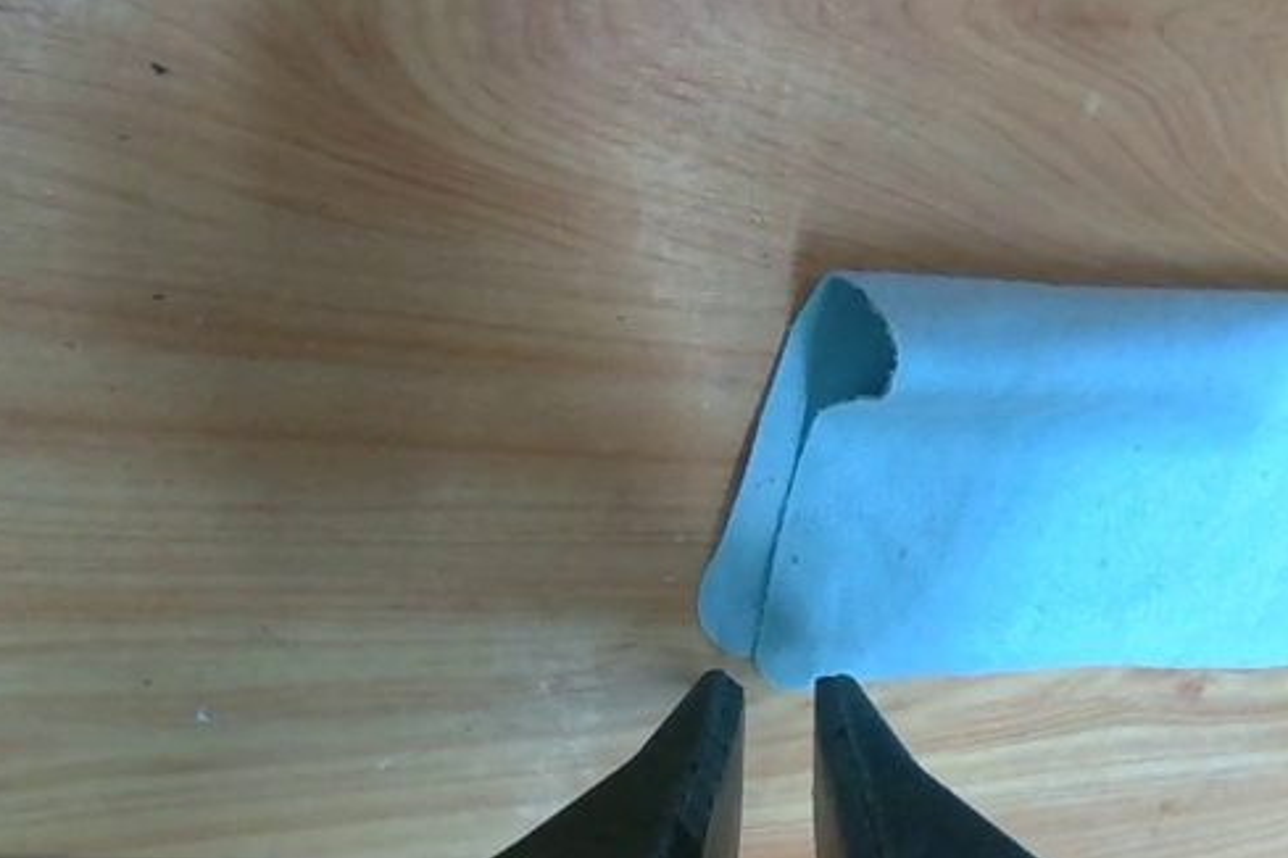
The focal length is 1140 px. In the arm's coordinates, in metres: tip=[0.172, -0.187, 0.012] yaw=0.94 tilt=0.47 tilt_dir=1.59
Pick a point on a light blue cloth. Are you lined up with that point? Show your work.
Light blue cloth: at (1078, 475)
Going straight down, the gripper lands at: (767, 674)
Error right in the image ≈ 0.043 m
Error up in the image ≈ 0.024 m
Image right, in the arm's axes = (cos(yaw), sin(yaw)) = (cos(0.94), sin(0.94)) = (0.590, 0.808)
Image up, in the arm's axes = (-sin(yaw), cos(yaw)) = (-0.808, 0.590)
Move = error right × image right + error up × image up = 0.043 × (0.590, 0.808) + 0.024 × (-0.808, 0.590) = (0.006, 0.049) m
Target = tip + move = (0.172, -0.187) + (0.006, 0.049) = (0.178, -0.138) m
Distance to move = √(0.006² + 0.049²) = 0.049 m
Lined up (within 0.02 m)? 0.049 ≥ 0.02, so no
